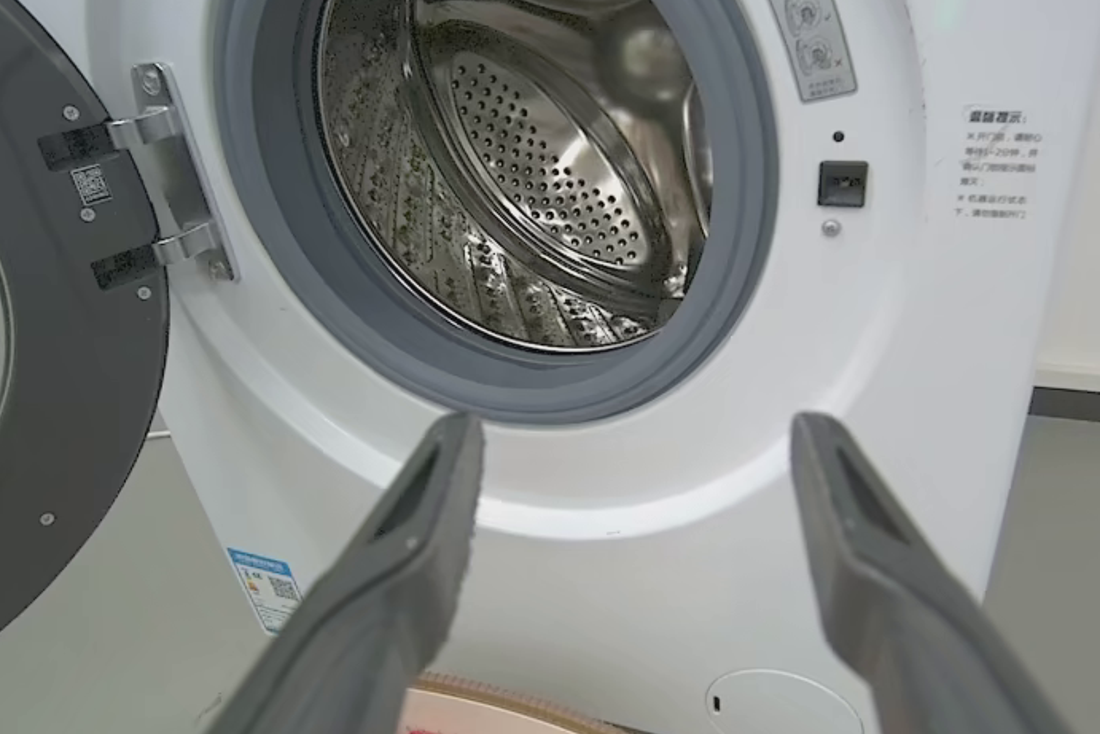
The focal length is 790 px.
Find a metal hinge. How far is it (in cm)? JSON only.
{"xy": [152, 134], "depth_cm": 47.7}
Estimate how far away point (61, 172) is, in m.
0.44
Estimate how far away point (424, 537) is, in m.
0.09
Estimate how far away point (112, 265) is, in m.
0.47
